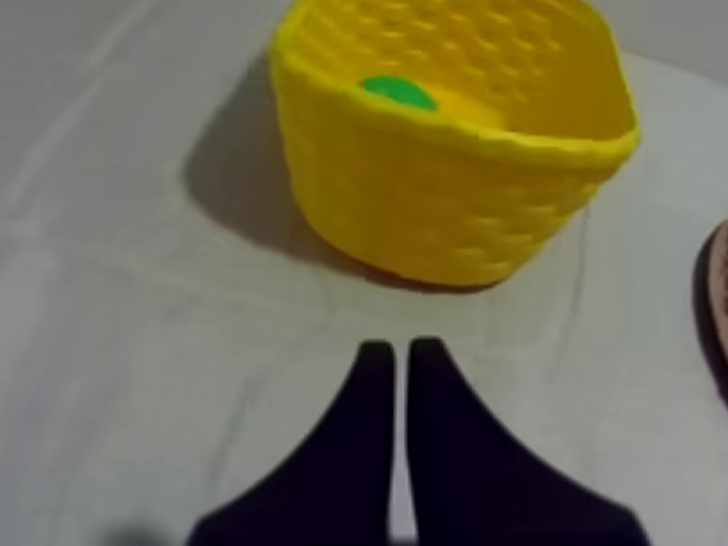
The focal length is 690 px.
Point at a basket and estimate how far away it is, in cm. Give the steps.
Position in the image: (436, 191)
Opposite edges: (276, 33), (593, 191)
Span in the image = √((593 − 276)² + (191 − 33)²) = 354 px
True span ≈ 17.4 cm
Depth = focal length × true span / span in the image = 690 × 17.4 / 354 = 33.9 cm
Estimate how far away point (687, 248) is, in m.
0.47
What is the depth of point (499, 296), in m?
0.39
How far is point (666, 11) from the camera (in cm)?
65.2
